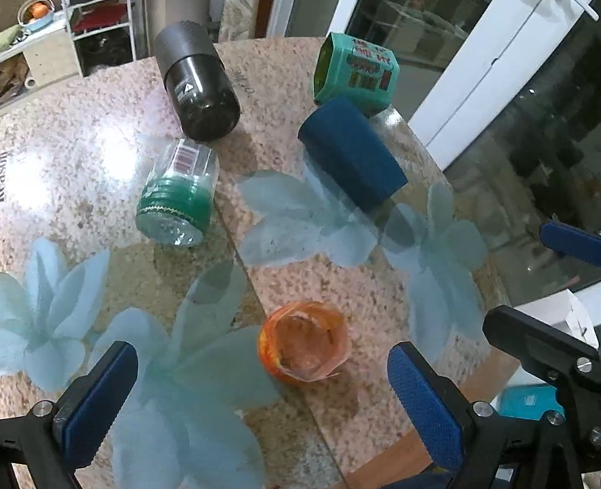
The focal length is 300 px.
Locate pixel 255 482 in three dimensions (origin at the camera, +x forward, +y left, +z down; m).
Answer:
(0.200, 0.034, 0.207)

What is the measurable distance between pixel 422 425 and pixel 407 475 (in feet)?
0.808

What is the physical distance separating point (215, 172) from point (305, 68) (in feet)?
0.947

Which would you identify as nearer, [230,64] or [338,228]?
[338,228]

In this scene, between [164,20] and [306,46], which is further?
[164,20]

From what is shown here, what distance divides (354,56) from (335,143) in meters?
0.134

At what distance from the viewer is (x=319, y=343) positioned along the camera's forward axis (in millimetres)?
265

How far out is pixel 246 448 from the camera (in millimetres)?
211

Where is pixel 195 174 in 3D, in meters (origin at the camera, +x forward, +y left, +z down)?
(0.232, 0.085, -0.058)

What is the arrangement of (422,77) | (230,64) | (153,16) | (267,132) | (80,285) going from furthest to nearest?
(422,77), (153,16), (230,64), (267,132), (80,285)

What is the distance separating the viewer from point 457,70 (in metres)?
0.585

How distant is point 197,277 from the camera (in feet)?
0.847

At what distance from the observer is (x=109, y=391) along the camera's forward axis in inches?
2.90

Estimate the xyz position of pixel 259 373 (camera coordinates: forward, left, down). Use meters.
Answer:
(0.241, 0.033, 0.111)

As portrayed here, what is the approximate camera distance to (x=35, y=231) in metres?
0.224

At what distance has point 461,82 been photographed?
1.940ft

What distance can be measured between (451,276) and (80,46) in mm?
1820

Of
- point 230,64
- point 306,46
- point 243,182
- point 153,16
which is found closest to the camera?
point 243,182

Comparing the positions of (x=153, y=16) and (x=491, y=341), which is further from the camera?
(x=153, y=16)

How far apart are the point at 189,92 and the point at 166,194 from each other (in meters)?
0.128

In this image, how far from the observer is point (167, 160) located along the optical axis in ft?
0.751

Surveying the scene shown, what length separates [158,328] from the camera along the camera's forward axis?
231 millimetres

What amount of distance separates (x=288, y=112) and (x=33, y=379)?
16.79 inches
